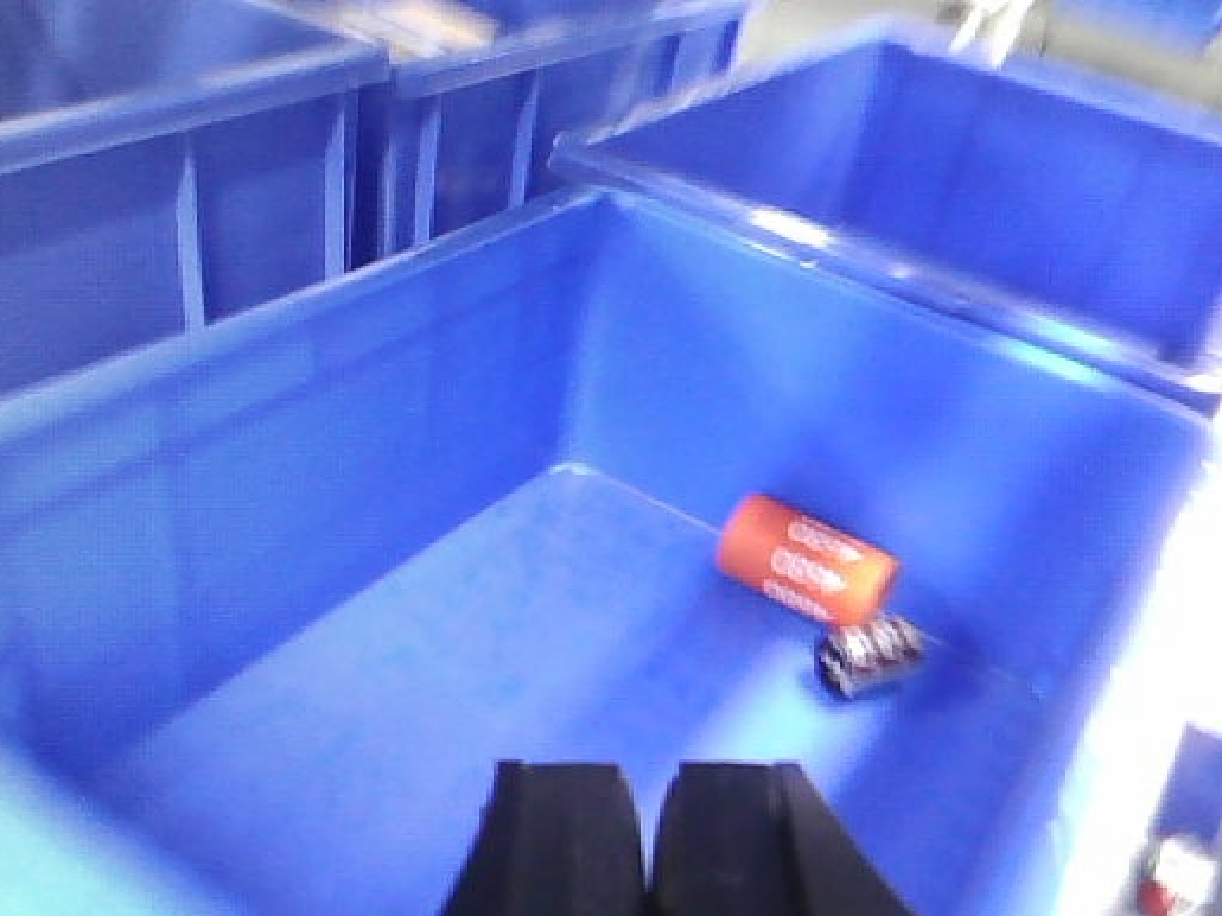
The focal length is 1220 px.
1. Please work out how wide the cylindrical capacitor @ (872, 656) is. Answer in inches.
Around 1.1 inches.
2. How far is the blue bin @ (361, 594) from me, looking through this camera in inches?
Around 21.4 inches.
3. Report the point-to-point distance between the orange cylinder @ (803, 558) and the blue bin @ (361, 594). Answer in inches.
Around 8.0 inches.
